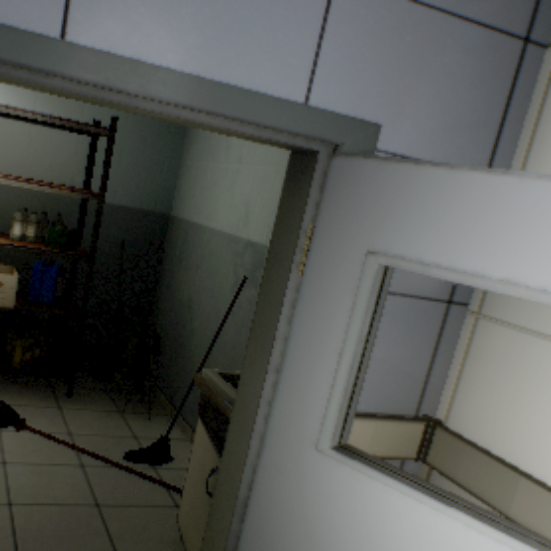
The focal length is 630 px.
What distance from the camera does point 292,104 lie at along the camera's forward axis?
215cm

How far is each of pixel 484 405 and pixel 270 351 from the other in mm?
861

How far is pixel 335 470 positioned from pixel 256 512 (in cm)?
39

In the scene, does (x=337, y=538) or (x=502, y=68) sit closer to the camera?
(x=337, y=538)

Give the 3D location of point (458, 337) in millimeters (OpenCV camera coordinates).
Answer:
(714, 268, 2718)

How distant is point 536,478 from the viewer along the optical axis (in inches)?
89.0

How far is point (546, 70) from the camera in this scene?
2.60 metres

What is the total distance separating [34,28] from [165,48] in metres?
0.39

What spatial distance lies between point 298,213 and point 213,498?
1212 millimetres

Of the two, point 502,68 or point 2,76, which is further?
point 502,68

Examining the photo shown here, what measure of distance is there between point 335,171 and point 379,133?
272 mm

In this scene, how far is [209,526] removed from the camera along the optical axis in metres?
2.55

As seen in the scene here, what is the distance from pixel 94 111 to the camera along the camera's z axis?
546 centimetres

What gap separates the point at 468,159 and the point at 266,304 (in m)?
0.92

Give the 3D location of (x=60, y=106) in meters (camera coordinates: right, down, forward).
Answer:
(-1.85, -1.43, 5.31)

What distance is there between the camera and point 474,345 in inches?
104

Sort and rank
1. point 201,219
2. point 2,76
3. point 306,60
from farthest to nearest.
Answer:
point 201,219 > point 306,60 > point 2,76

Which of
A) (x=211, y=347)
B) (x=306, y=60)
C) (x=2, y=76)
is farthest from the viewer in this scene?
(x=211, y=347)

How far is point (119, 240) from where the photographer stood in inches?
227

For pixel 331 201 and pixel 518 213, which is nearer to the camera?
pixel 518 213

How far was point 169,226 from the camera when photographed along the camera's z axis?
593 centimetres

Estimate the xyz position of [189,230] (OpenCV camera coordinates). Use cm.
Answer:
(-77, -36, 546)

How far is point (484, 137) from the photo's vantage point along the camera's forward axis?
2569 mm
